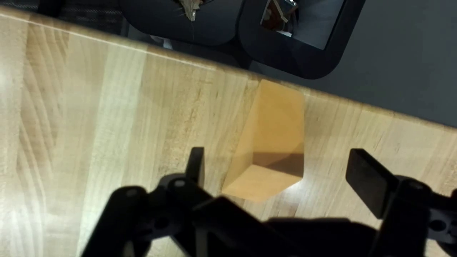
How much length does the orange block have (metres)? Use a full sentence.
In real life, the orange block is about 0.097 m long.

